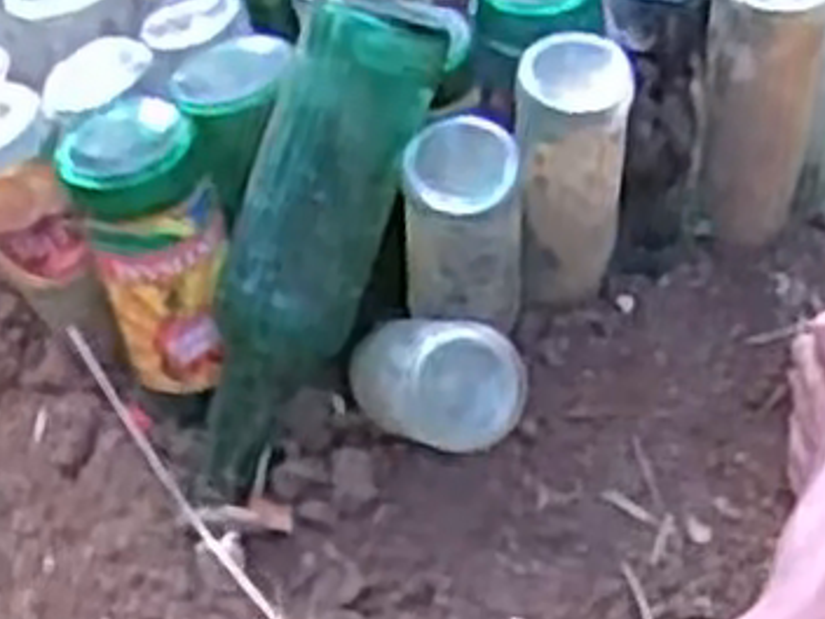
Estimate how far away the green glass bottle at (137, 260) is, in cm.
87.5
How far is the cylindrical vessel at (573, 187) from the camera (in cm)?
91.9
